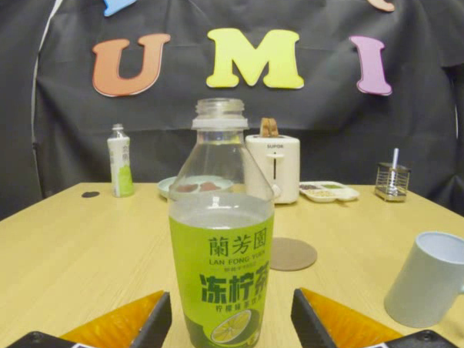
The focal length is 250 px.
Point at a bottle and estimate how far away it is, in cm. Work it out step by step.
Position in the image: (222, 194)
Edges: (171, 230), (272, 230)
Span in pixels = 272 - 171 = 101 px
Physical span ≈ 5.3 cm
Depth = focal length · physical span / span in pixels = 250 · 5.3 / 101 = 13.1 cm
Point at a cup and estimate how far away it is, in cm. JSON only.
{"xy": [431, 281], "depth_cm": 15.8}
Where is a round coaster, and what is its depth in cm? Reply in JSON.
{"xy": [294, 254], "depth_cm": 33.1}
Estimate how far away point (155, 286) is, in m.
0.251
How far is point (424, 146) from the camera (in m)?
0.791
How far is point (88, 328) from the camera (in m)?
0.086
